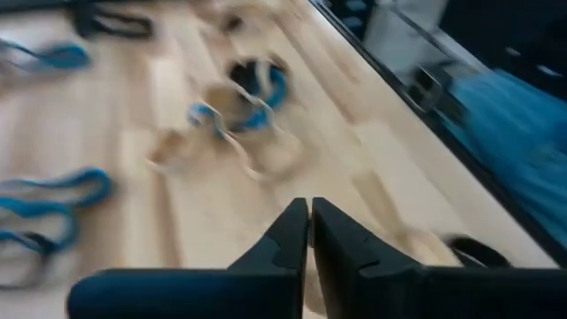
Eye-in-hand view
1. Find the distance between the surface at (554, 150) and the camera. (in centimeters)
~42.6 centimeters
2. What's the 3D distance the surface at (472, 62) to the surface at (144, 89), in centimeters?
~226.3 centimeters
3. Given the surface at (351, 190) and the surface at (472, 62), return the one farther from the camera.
the surface at (472, 62)
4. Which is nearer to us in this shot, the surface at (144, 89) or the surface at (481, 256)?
the surface at (481, 256)
